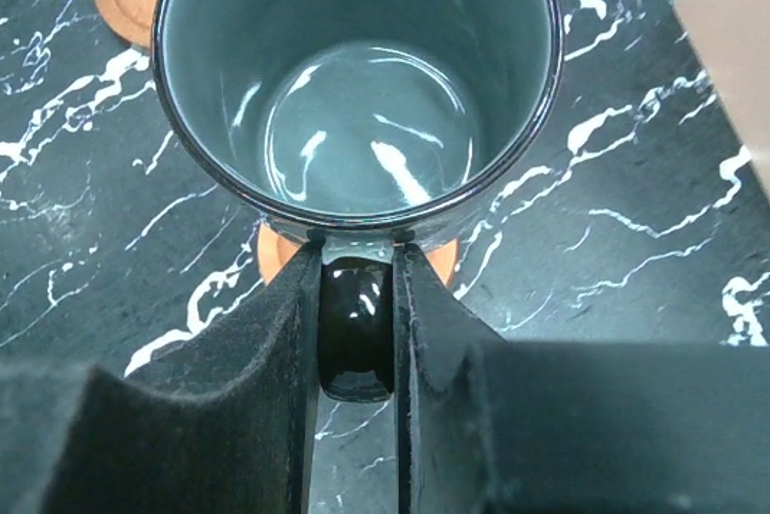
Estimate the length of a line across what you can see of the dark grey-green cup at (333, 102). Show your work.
True span: about 8.3 cm
Edge pixels: (159, 1), (493, 195)
Apparent span = sqrt((493 - 159)^2 + (195 - 1)^2) = 386 px
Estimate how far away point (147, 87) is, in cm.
32.3
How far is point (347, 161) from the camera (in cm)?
17.4
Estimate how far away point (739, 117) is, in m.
0.301
